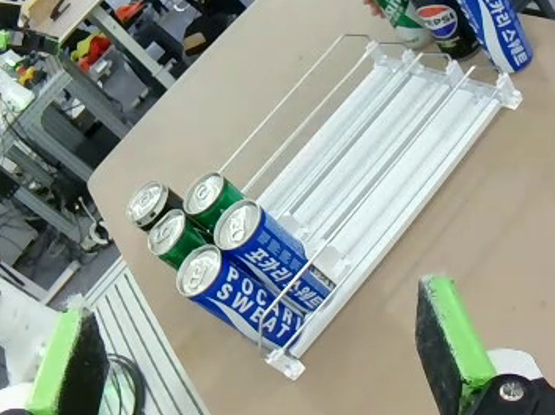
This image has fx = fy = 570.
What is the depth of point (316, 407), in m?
0.50
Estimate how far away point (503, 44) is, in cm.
59.7
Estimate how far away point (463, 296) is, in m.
0.49
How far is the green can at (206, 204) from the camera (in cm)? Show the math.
Actual size ~ 5.3 cm
Opposite edges: (192, 220), (228, 181)
Apparent size = sqrt((228 - 192)**2 + (220 - 181)**2) = 53 px
Depth = focal length * actual size / apparent size = 570 * 5.3 / 53 = 57.0 cm
